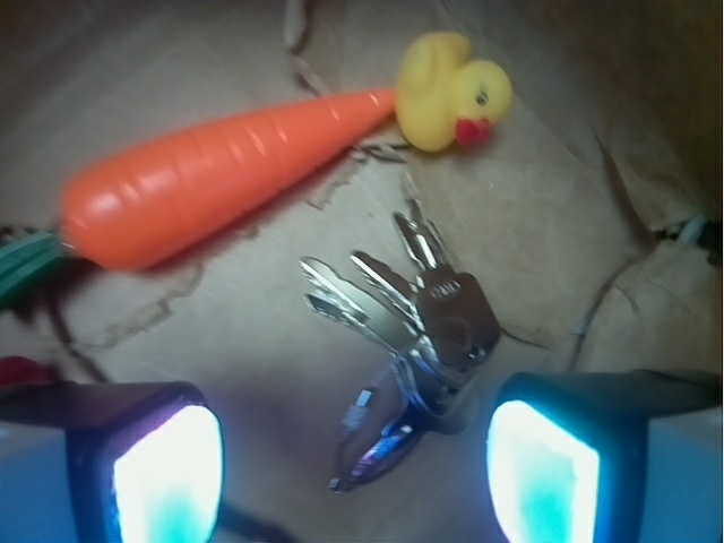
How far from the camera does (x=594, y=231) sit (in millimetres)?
118

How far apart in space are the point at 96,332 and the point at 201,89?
7.8 cm

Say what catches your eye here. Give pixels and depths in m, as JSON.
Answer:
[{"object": "silver keys", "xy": [413, 338], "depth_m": 0.111}, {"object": "orange carrot", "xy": [215, 175], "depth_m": 0.090}, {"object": "yellow rubber duck", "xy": [450, 92], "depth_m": 0.095}]

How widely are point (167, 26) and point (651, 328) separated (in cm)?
17.1

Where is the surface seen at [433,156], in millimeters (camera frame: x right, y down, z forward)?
(28, -38, 117)

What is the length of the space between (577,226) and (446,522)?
101mm

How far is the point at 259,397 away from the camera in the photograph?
4.16 inches

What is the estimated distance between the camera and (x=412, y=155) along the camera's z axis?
116 mm

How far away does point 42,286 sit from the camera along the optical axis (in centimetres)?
9.6

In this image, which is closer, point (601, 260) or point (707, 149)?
point (707, 149)

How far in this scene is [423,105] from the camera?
0.10 m

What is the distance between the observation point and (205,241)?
4.26 inches

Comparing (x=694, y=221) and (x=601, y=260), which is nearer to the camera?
(x=694, y=221)

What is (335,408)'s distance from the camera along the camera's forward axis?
10.8 cm

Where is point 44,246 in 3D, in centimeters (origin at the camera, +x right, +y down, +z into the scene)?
(-7.4, -0.8, 8.7)

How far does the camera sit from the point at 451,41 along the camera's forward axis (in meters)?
0.10
